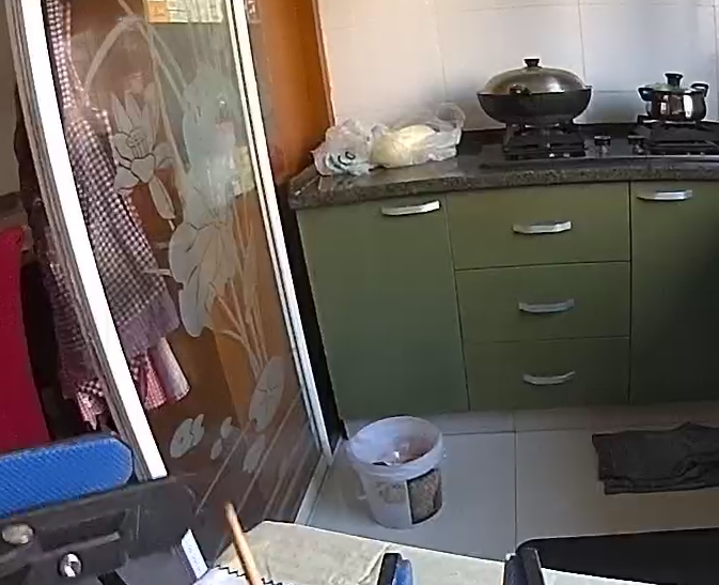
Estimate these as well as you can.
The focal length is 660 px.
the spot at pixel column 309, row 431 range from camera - 1.82 metres
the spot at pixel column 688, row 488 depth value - 1.49 metres
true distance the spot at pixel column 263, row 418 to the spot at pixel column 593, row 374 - 0.92 metres
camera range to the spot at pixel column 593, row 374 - 1.76 metres
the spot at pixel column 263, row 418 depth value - 1.50 metres
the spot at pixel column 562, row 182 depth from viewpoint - 1.57 metres
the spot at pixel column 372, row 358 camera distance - 1.87 metres
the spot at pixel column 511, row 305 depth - 1.73 metres
